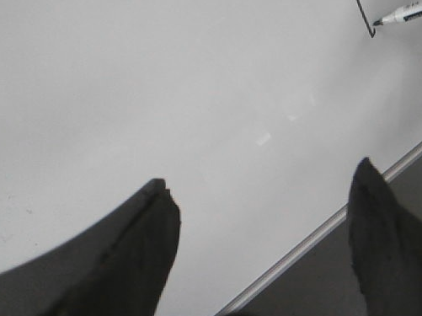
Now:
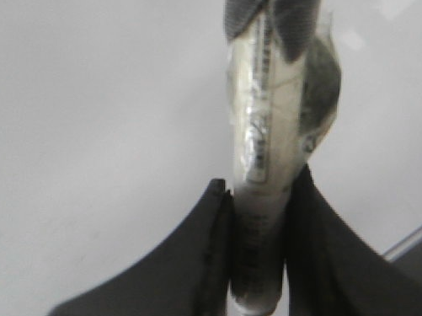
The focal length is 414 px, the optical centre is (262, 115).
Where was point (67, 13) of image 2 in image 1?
[46, 29]
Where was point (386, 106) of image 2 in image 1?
[256, 131]
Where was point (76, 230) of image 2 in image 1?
[3, 211]
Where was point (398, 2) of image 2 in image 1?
[261, 58]
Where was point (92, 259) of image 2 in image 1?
[9, 245]
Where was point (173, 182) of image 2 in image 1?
[94, 174]
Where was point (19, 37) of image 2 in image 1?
[8, 39]
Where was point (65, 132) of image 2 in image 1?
[20, 117]
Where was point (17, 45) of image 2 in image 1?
[5, 44]
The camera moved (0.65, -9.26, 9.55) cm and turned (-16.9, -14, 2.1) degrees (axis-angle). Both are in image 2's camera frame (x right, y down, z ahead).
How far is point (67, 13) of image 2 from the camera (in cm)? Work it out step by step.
In image 1: (46, 29)
Lens distortion: small
Corrected for the turn = (46, 29) rotated by (16.9, 14, -2.1) degrees = (142, -89)
Disparity in y = -89 − 13 = -102 px
Pixels from centre = -89 − 115 = -204 px
Depth = (focal length × move down − pixels from centre × move ahead) / disparity = (414 × (-9.26) − (-204) × 9.55) / (-102) = (-3833.64 − (-1948.2)) / (-102) = -1885.44 / (-102) = 18.5 cm
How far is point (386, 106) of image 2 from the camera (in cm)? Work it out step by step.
In image 1: (256, 131)
Lens distortion: small
Corrected for the turn = (256, 131) rotated by (16.9, 14, -2.1) degrees = (359, 3)
Disparity in y = 3 − 106 = -103 px
Pixels from centre = 3 − 115 = -112 px
Depth = (focal length × move down − pixels from centre × move ahead) / disparity = (414 × (-9.26) − (-112) × 9.55) / (-103) = (-3833.64 − (-1069.6)) / (-103) = -2764.04 / (-103) = 26.8 cm
